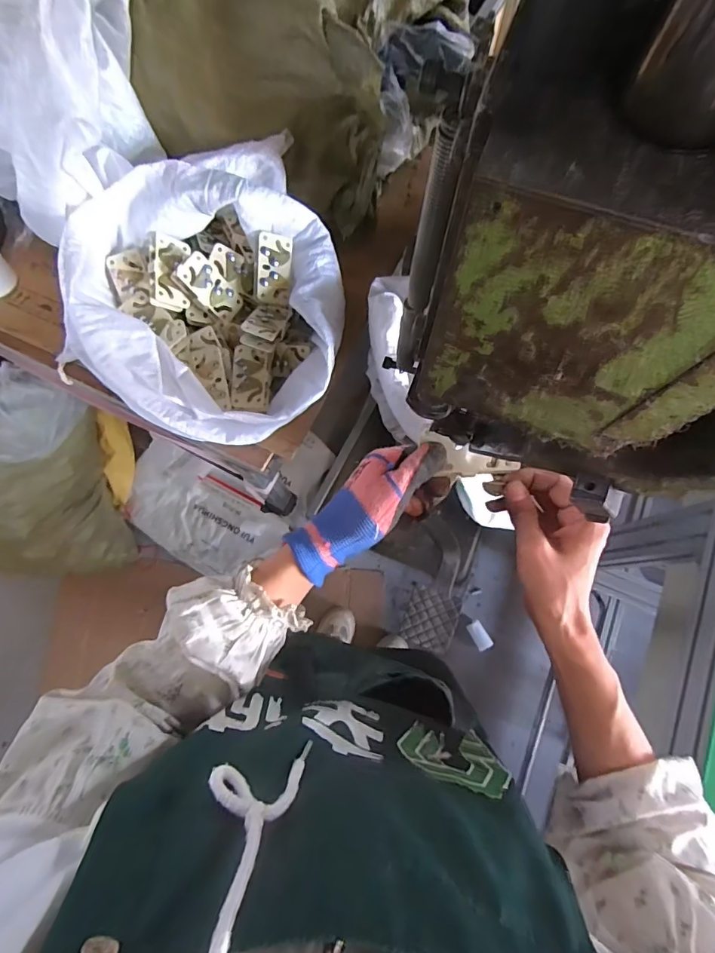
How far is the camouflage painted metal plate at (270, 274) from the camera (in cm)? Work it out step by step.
Endpoints: (274, 233), (270, 306)
Physical size ≈ 8.8 cm
Size in pixels = √((274 - 270)² + (306 - 233)²) = 73 px
Focal length ≈ 460 px
Depth = focal length · physical size / size in pixels = 460 · 8.8 / 73 = 55.5 cm
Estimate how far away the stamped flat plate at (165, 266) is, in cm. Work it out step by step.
Endpoints: (171, 236), (170, 311)
Physical size ≈ 8.8 cm
Size in pixels = √((171 - 170)² + (311 - 236)²) = 75 px
Depth = focal length · physical size / size in pixels = 460 · 8.8 / 75 = 54.0 cm
